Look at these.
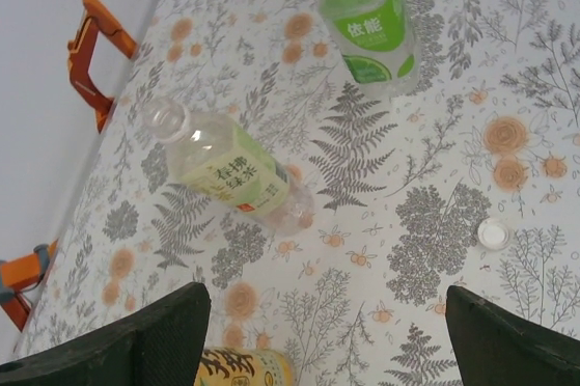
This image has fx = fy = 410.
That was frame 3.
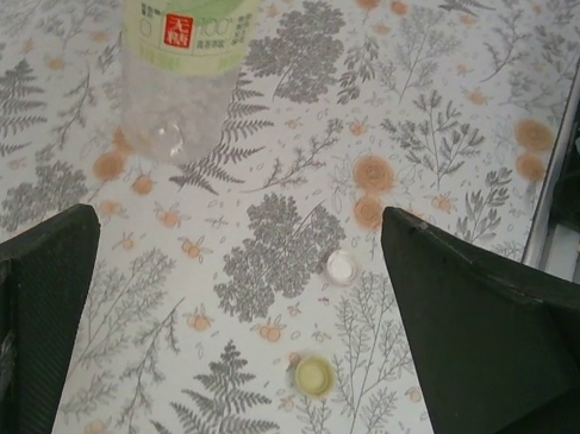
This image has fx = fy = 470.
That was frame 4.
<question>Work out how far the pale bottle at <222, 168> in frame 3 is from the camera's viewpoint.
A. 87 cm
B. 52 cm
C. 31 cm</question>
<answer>C. 31 cm</answer>
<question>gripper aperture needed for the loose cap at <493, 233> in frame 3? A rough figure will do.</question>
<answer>3 cm</answer>
